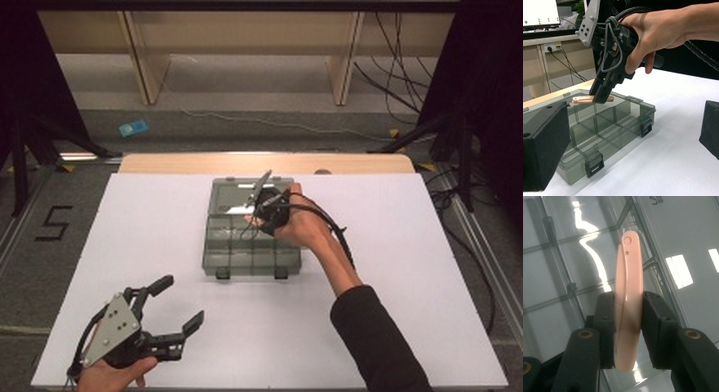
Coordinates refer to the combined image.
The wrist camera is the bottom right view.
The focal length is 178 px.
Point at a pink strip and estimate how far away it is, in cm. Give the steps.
Position in the image: (627, 302)
Edges: (629, 231), (629, 371)
Span in the image = 371 − 231 = 140 px
Actual span ≈ 7.2 cm
Depth = focal length × actual span / span in the image = 178 × 7.2 / 140 = 9.2 cm
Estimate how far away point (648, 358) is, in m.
0.161
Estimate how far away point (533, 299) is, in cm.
14.7
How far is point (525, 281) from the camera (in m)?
0.147
